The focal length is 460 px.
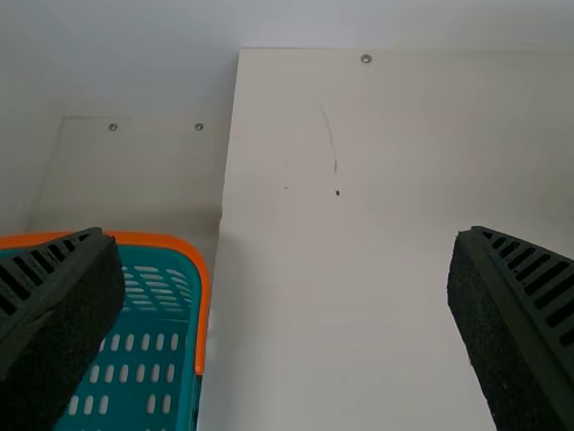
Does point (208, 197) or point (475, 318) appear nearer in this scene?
point (475, 318)

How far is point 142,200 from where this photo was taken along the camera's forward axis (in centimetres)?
69.9

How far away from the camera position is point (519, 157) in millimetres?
515

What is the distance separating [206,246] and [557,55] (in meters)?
0.55

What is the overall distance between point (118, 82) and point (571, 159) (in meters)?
0.64

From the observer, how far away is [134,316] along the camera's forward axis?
59.4 centimetres

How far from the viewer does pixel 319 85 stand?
22.88 inches

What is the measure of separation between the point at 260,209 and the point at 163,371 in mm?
239

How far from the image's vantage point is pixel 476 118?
0.54 metres

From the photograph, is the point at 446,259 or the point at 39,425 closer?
the point at 39,425

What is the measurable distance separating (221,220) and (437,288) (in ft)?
0.78

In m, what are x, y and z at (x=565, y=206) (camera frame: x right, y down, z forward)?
(0.310, -0.010, 0.483)

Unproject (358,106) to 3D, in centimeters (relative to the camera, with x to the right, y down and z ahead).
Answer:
(8.9, -13.7, 56.2)

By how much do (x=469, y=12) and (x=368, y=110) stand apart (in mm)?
179

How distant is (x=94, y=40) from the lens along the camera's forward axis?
2.064 feet

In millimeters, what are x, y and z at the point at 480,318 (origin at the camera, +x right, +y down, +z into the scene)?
(40, 22, 93)

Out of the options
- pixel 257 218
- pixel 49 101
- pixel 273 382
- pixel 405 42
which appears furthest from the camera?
pixel 49 101

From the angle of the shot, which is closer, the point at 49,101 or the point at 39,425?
the point at 39,425

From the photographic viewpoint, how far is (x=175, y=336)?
58.6 centimetres

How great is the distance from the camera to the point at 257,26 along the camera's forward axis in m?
0.59

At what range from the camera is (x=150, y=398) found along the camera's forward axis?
55.4 centimetres

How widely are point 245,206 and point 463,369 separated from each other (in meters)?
0.28

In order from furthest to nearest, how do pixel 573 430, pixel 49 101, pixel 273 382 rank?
pixel 49 101, pixel 273 382, pixel 573 430
